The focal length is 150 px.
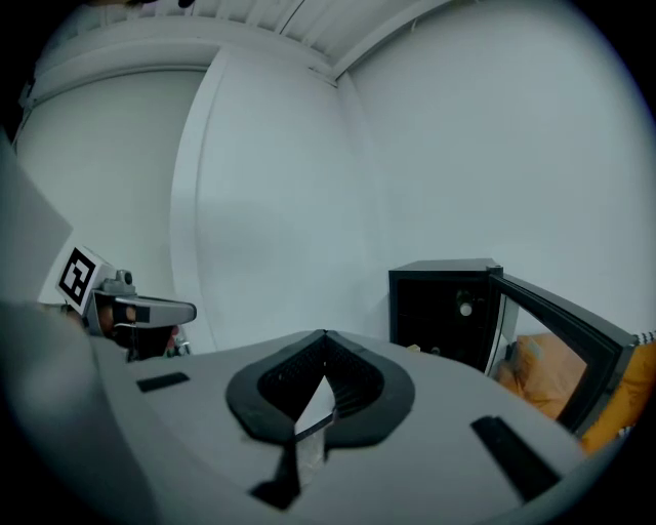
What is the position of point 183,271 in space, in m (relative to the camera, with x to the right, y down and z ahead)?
(-0.502, 0.049, 0.427)

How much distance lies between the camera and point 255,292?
589mm

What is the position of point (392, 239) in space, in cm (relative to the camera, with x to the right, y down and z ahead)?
(39.5, -10.9, 90.3)

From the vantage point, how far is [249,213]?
1.935 feet

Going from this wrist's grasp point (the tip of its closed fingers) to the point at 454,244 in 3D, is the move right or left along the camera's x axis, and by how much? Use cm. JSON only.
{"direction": "right", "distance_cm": 63.9}

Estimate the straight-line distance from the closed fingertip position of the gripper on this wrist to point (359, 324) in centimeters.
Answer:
95.8

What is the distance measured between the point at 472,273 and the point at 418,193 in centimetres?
56.6

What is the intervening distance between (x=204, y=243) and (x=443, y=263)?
968mm

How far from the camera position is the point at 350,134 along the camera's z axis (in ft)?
3.320

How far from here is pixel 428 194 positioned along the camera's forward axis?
71.1cm

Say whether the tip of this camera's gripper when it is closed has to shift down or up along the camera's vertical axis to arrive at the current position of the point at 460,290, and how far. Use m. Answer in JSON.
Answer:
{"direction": "down", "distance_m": 0.059}

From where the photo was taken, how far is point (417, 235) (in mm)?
787

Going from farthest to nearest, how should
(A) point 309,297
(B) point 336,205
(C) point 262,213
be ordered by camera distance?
(B) point 336,205, (A) point 309,297, (C) point 262,213

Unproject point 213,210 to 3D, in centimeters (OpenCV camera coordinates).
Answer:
(-43.5, -17.8, 50.3)

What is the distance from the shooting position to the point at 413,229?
79.9 cm

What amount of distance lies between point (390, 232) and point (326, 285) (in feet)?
1.652

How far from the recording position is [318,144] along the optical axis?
32.74 inches

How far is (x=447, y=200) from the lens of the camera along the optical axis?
64.3 cm

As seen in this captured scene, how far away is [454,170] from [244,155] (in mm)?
1008

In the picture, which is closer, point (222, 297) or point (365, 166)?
point (222, 297)

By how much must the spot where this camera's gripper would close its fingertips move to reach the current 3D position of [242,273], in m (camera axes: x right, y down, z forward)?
(-0.327, 0.010, 0.456)

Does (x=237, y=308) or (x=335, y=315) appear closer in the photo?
(x=237, y=308)

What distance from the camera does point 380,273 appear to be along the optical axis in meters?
0.937

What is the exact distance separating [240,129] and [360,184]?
782 mm

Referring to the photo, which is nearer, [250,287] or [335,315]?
[250,287]

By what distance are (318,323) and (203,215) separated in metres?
0.710

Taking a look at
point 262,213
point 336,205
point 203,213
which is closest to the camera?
point 203,213
